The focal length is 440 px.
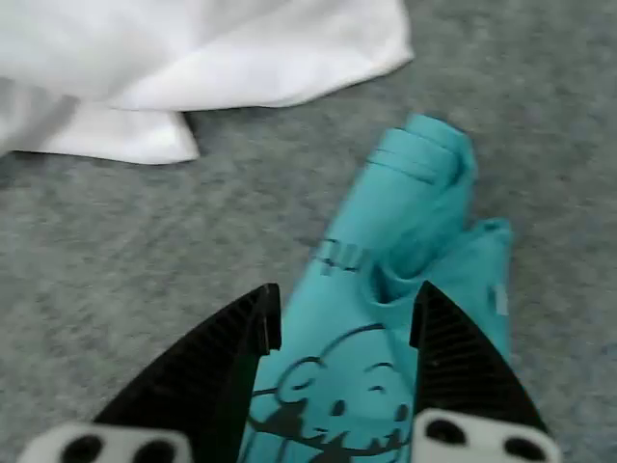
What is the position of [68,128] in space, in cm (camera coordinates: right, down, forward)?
(-10.8, -4.6, 20.8)

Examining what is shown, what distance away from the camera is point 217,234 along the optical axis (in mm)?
224

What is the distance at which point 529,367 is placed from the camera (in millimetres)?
271

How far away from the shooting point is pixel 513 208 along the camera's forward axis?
242mm

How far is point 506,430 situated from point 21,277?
0.23m

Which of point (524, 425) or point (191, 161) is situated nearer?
point (524, 425)

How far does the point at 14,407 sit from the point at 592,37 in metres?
0.35

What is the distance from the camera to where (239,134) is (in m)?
0.21

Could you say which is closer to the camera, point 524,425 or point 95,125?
point 524,425

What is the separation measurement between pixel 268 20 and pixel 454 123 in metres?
0.10

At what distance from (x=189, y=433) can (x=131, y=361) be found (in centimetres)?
17.6

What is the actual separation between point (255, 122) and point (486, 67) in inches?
4.61

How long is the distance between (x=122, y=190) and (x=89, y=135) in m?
0.03

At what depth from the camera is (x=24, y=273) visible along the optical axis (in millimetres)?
219

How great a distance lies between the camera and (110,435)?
0.07m

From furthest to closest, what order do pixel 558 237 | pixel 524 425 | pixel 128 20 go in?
pixel 558 237
pixel 128 20
pixel 524 425

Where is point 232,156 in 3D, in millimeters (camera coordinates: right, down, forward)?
(-31, -34, 214)

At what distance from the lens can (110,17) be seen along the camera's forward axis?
187 mm

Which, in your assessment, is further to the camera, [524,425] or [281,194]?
[281,194]

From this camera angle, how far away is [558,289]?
25.8cm

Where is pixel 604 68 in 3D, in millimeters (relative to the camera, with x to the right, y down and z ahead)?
(155, -79, 220)

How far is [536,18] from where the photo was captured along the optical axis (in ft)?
0.69

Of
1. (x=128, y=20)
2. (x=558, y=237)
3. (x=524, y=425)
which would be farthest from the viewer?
(x=558, y=237)
